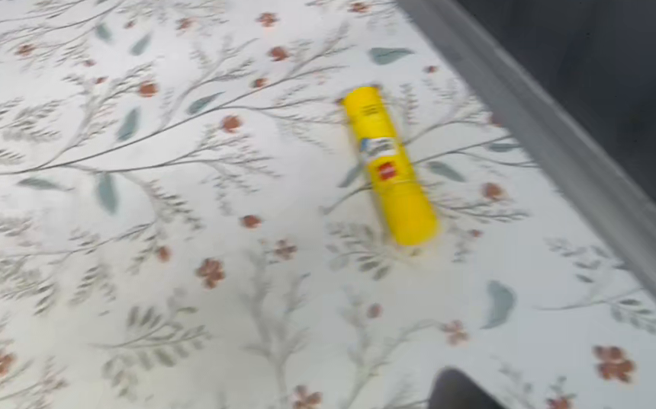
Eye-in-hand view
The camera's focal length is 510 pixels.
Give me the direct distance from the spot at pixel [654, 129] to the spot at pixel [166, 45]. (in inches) 12.9
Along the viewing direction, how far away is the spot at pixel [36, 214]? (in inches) 12.2
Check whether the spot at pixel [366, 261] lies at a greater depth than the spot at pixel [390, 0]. nope
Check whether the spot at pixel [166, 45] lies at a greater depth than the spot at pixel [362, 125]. yep
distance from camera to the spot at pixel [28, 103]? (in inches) 13.9
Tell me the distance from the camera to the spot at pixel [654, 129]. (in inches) 15.1
